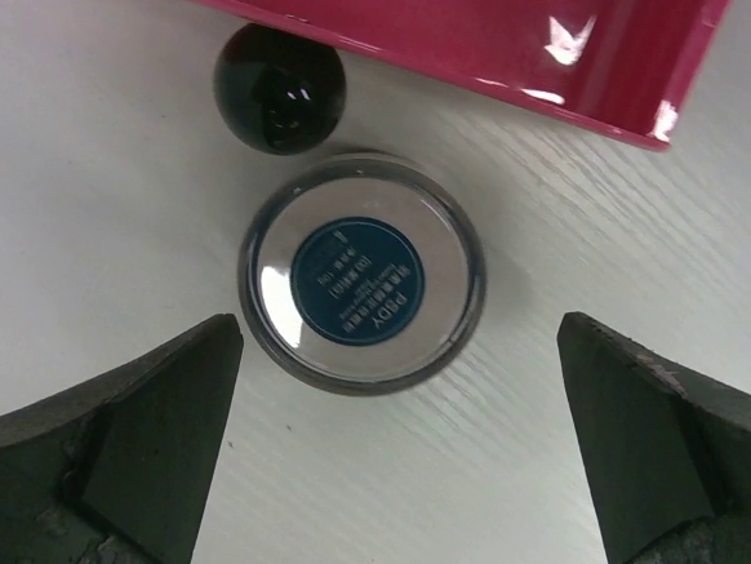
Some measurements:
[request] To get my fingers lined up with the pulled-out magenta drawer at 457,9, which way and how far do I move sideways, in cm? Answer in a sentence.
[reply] Relative to the jaws, the side-to-side position of the pulled-out magenta drawer at 457,9 is 1.5 cm to the right.
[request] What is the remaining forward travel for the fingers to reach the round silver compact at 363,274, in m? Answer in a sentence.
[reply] Projected onto the approach axis, the distance from the fingertips to the round silver compact at 363,274 comes to 0.005 m.
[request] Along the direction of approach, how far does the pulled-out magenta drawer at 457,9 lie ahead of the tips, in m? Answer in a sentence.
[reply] The axial distance from the jaws to the pulled-out magenta drawer at 457,9 is 0.059 m.
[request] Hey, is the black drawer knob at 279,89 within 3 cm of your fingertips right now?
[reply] No
